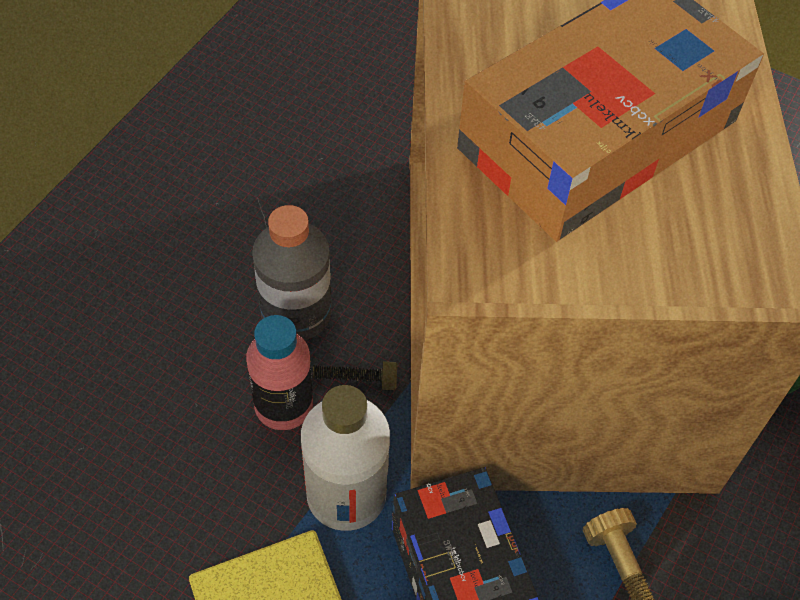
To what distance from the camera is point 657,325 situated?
0.659 metres

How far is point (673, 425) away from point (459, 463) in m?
0.158

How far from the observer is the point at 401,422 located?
89.2 cm

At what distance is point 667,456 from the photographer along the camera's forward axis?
31.91 inches

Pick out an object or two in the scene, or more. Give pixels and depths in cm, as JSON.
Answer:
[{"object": "box", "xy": [603, 105], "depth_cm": 66.0}, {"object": "bolt", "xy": [348, 373], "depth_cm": 89.8}]

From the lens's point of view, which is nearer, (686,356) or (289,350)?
(686,356)

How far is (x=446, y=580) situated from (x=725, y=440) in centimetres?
22.1

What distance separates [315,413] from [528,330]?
18.0 cm

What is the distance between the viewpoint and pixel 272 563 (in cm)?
79.0

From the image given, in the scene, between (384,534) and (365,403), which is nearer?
(365,403)

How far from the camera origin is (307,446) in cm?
76.3

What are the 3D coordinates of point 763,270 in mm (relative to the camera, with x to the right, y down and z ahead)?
(220, -18, 676)

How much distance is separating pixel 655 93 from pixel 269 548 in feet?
1.342

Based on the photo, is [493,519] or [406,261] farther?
[406,261]

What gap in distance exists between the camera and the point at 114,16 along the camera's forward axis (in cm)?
226.8

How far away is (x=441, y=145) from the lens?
2.369ft

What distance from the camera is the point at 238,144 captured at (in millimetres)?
1045

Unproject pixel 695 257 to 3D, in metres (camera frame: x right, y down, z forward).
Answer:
(0.180, -0.026, 0.680)
